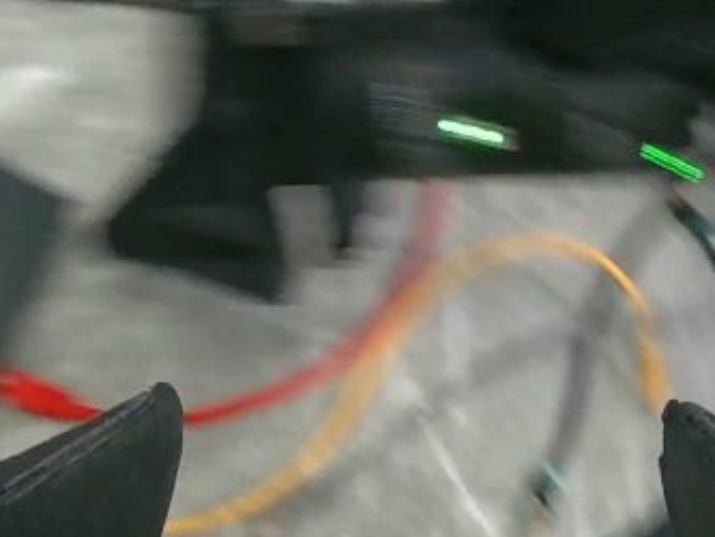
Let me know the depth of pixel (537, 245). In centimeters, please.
About 48.4 centimeters

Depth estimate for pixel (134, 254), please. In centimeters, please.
About 29.8 centimeters

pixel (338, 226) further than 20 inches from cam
Nope

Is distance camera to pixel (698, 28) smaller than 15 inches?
Yep

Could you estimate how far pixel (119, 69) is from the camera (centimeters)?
About 39.2 centimeters

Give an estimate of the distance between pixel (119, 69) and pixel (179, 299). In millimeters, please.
About 107 millimeters

